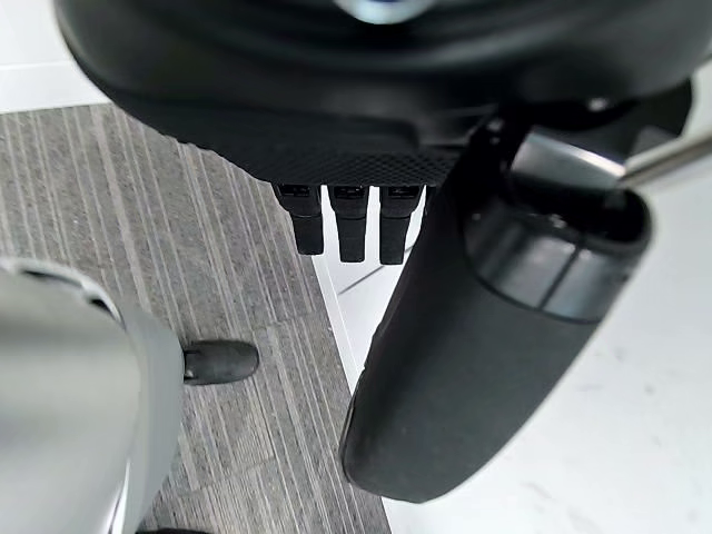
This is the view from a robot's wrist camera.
(1) How much distance lies between the surface at (x=319, y=405) and the surface at (x=282, y=402), point to point (centimetres)? Digits only.
Solution: 6.7
(2) How much distance lies between the surface at (x=179, y=295) and the surface at (x=465, y=379), point to point (centimetres)? Digits only.
Solution: 59.5
(3) How much distance lies between the surface at (x=263, y=292) and the surface at (x=58, y=313), point to point (centimetres)? Digits only.
Solution: 43.6
(4) Estimate depth: the surface at (x=179, y=295). Use centimetres. Digits only.
Solution: 55.3
(5) Give me the range from the camera to the surface at (x=58, y=313). Use centimetres. Digits only.
Solution: 15.9
(6) Say which is more distant from the camera: the surface at (x=282, y=402) or the surface at (x=465, y=379).
Solution: surface at (x=282, y=402)
(7) The surface at (x=290, y=250): more than 50 cm from the lens or not? Write 1 for yes and 0 for no.
Solution: 1
(8) Camera distance of the surface at (x=319, y=405) (centimetres)? Digits only.
Solution: 59.2
